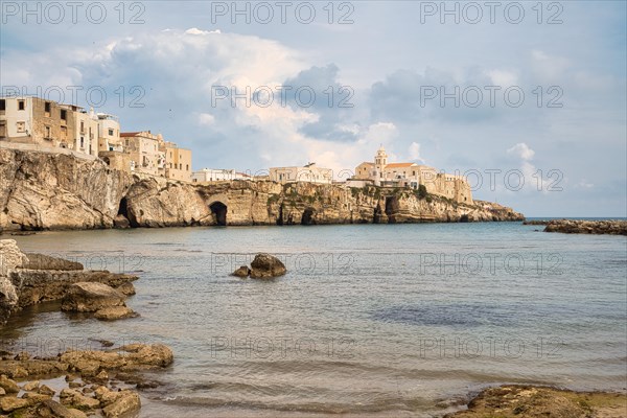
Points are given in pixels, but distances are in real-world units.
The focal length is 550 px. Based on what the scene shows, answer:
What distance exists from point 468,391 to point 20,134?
82261 millimetres

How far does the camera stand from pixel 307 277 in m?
33.5

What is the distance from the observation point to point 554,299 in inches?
1000

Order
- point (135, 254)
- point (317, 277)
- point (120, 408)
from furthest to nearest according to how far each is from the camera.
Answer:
point (135, 254), point (317, 277), point (120, 408)

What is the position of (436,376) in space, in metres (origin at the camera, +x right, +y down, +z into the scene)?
(3.01, 4.11, 13.53)

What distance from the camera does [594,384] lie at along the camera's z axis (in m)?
13.1

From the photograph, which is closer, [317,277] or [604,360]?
[604,360]

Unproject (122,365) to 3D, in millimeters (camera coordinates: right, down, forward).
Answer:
(-4726, 3871, 13672)

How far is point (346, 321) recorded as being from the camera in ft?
66.3

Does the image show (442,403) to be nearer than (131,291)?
Yes

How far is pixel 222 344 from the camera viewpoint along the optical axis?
54.1ft

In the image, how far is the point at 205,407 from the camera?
11.2 metres

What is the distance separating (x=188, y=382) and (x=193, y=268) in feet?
82.6

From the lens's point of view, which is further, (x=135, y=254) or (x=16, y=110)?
(x=16, y=110)

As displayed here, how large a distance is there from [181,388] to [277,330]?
636 cm

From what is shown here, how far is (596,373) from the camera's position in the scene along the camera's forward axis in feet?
45.6

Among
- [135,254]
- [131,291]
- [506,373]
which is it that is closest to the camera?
[506,373]

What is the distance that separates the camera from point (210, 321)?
786 inches

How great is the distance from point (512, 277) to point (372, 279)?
8924mm

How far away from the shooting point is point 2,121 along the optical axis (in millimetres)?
79438

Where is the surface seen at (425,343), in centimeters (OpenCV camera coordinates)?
(343, 410, 1684)

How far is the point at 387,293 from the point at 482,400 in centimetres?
1574

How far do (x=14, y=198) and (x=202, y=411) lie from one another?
69774mm
